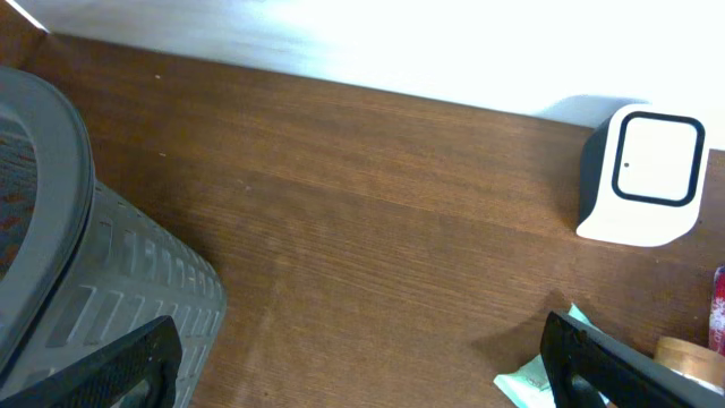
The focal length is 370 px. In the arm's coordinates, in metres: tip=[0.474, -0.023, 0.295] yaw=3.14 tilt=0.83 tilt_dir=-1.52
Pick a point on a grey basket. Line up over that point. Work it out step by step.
Grey basket: at (104, 273)
Going straight down, the gripper lands at: (377, 346)
Gap right in the image ~ -0.135 m
Gap up in the image ~ 0.031 m
Image right, in the arm's axes = (cos(yaw), sin(yaw)) = (cos(3.14), sin(3.14)) = (-1.000, 0.002)
Image up, in the arm's axes = (-sin(yaw), cos(yaw)) = (-0.002, -1.000)
Move = gap right * image right + gap up * image up = -0.135 * (-1.000, 0.002) + 0.031 * (-0.002, -1.000) = (0.135, -0.031) m
New position = tip + move = (0.474, -0.023) + (0.135, -0.031) = (0.609, -0.054) m
Length of the move = sqrt(0.135**2 + (-0.031)**2) = 0.139 m
Lined up before the move (within 0.02 m)? 0.139 >= 0.02, so no
